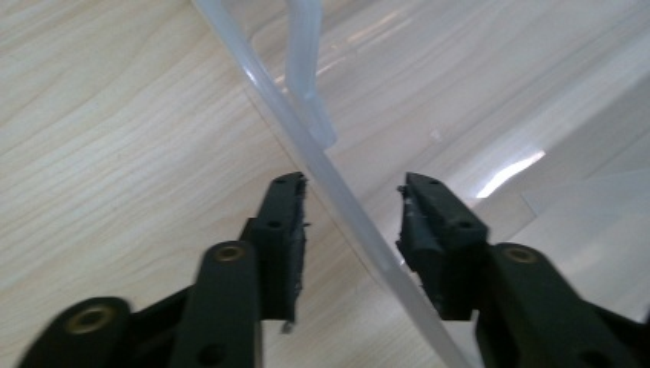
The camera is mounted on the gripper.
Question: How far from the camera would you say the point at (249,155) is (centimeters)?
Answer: 18.0 cm.

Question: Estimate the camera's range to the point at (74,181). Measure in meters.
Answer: 0.173 m.

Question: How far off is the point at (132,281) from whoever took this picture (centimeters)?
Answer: 16.8 cm.

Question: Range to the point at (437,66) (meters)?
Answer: 0.192 m.

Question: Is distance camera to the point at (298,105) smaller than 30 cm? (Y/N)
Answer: Y.

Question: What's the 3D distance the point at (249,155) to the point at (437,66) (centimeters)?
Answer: 11.9 cm.

